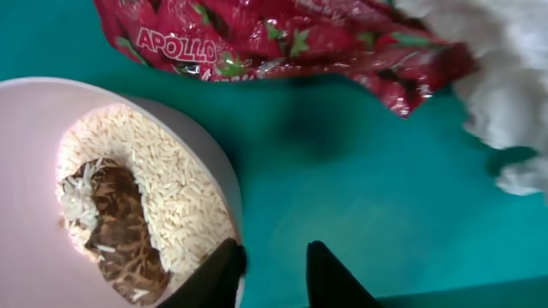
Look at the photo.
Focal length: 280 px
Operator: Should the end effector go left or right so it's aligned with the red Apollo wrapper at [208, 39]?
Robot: Left.
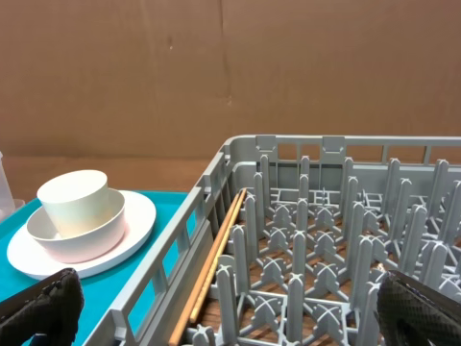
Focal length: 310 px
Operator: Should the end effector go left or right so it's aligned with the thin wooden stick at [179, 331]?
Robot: Left.
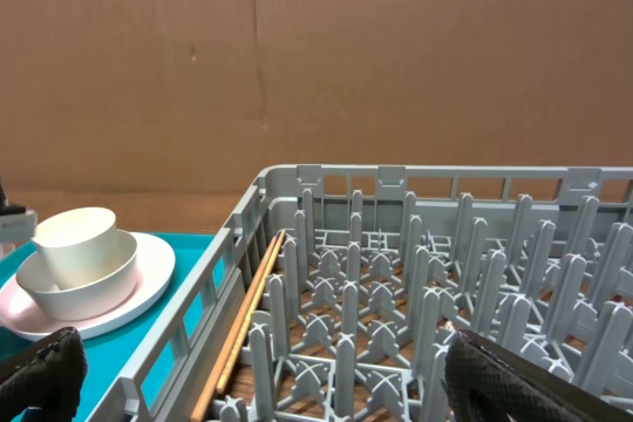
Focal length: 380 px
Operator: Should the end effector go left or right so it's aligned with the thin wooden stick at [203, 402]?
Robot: Left.
